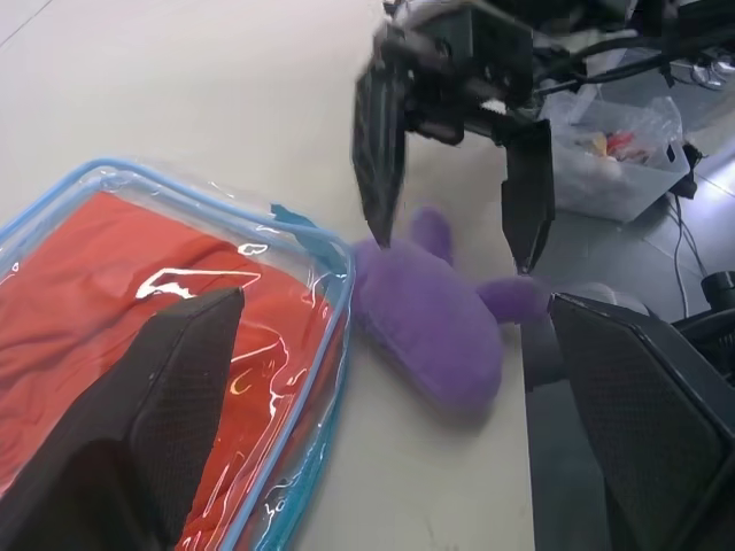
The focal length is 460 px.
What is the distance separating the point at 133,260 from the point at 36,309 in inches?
1.97

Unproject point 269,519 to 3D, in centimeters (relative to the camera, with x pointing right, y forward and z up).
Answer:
(-4.0, 18.8, -10.0)

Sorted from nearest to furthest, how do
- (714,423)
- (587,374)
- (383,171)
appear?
(714,423) → (587,374) → (383,171)

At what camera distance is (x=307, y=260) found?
253mm

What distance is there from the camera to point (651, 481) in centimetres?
6.8

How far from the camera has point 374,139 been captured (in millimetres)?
192

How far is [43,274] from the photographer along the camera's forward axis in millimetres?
232

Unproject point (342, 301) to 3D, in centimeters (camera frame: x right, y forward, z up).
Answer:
(-1.2, 23.2, -1.2)

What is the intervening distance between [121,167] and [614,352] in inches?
11.44

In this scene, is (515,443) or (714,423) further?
(515,443)

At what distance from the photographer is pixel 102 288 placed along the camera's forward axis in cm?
23.0

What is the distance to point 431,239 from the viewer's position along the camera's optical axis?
0.263 m

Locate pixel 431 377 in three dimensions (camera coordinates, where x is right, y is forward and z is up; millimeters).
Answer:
(30, 211, -46)

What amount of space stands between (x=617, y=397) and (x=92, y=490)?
0.079 metres

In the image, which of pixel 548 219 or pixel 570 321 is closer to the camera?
pixel 570 321

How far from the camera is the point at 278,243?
0.257 meters

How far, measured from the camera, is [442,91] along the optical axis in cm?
20.5

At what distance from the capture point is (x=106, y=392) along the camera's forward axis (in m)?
0.062

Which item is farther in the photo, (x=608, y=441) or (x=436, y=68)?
(x=436, y=68)

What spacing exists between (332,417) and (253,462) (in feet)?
0.154

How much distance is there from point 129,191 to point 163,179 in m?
0.023

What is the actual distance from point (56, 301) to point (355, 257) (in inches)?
5.94

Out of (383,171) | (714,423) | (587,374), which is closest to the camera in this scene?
(714,423)
